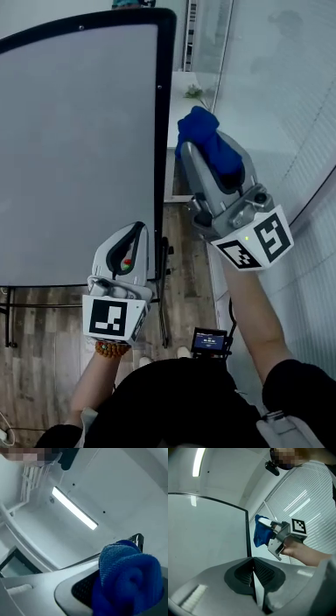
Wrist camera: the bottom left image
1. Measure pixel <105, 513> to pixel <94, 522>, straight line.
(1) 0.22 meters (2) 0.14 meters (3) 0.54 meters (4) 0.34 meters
(3) 0.54 meters
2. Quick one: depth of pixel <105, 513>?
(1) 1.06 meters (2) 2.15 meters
(2) 2.15 meters
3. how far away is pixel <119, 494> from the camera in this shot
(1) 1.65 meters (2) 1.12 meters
(1) 1.65 meters
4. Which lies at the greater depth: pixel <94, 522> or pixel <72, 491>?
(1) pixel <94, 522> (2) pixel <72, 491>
(2) pixel <72, 491>
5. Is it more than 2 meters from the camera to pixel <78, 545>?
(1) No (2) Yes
(2) Yes
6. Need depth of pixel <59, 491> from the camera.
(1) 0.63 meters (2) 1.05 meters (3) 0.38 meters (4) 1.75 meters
(4) 1.75 meters
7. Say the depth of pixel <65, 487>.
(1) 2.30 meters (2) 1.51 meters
(1) 2.30 meters
